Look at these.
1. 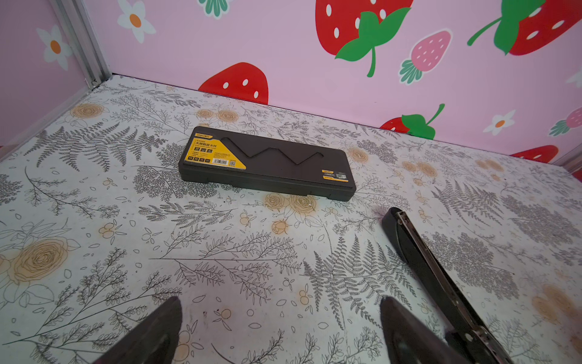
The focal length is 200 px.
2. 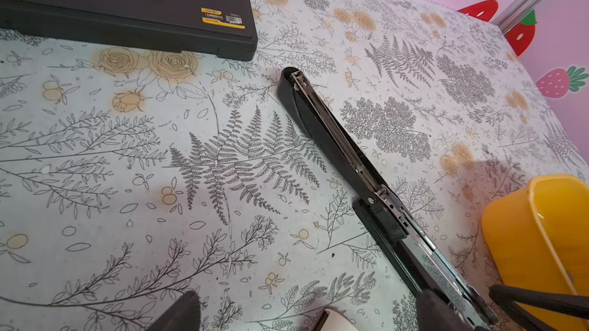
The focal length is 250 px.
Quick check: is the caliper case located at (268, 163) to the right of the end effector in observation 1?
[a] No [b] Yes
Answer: a
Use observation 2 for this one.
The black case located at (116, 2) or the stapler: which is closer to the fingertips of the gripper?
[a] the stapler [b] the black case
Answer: a
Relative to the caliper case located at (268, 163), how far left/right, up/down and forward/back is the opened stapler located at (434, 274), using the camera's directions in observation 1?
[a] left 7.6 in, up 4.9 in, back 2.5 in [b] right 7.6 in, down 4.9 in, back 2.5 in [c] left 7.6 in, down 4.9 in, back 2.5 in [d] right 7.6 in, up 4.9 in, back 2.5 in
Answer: b
